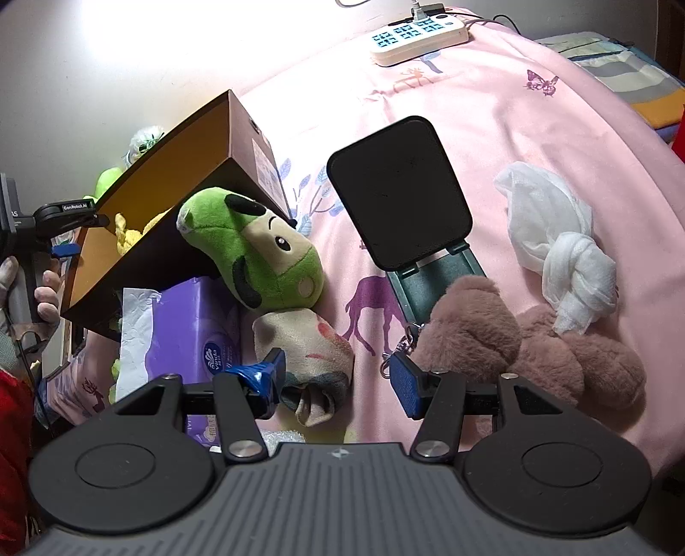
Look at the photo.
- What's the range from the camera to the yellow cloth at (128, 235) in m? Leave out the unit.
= 0.428
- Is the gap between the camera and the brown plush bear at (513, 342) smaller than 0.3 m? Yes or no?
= yes
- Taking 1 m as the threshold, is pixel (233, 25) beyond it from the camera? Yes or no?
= no
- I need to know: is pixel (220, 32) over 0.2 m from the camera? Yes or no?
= yes
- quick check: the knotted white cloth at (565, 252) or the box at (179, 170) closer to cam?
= knotted white cloth
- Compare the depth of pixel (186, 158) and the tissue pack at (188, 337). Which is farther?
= pixel (186, 158)
